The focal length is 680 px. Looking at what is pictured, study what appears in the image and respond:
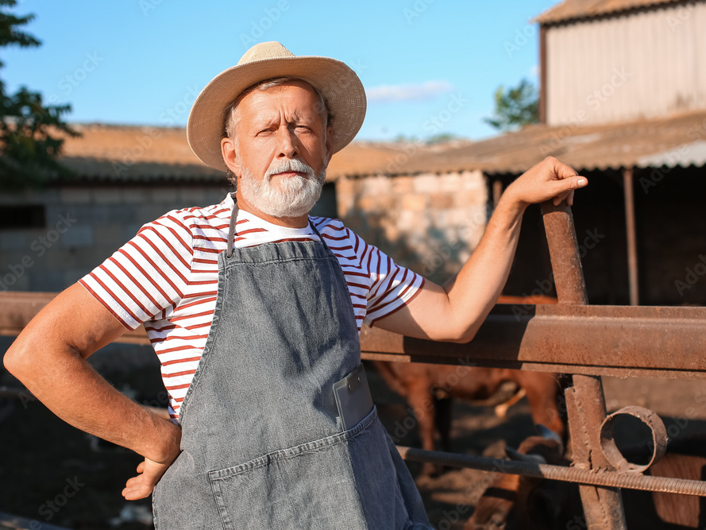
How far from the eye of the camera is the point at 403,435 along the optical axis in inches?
264

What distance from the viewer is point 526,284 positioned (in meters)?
14.5

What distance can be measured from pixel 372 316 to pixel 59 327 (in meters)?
0.82

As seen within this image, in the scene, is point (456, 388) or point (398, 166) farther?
point (398, 166)

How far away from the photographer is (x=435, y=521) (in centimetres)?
462

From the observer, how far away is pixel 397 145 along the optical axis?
24.6 meters

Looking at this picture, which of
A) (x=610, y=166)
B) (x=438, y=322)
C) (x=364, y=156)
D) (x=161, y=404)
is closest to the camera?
(x=438, y=322)

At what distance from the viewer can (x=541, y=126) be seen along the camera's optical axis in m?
14.6

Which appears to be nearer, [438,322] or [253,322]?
[253,322]

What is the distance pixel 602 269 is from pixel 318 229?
14876 millimetres

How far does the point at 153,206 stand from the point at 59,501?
8.24 metres

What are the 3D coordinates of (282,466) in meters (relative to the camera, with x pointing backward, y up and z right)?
(-1.44, -0.42, -0.15)

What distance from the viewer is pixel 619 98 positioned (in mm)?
13969

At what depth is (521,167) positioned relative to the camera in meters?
10.6

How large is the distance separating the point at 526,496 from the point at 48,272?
1081cm

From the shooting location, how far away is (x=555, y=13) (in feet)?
47.3

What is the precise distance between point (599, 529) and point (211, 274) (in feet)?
3.68

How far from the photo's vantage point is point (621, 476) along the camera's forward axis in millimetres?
1558

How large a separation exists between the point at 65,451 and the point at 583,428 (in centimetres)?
592

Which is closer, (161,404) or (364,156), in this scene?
(161,404)

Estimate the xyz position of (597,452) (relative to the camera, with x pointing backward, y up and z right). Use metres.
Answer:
(-1.62, -0.45, 0.58)

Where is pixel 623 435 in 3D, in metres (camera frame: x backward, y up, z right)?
(-6.01, -1.51, 2.39)

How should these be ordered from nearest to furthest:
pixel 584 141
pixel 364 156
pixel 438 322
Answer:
1. pixel 438 322
2. pixel 584 141
3. pixel 364 156
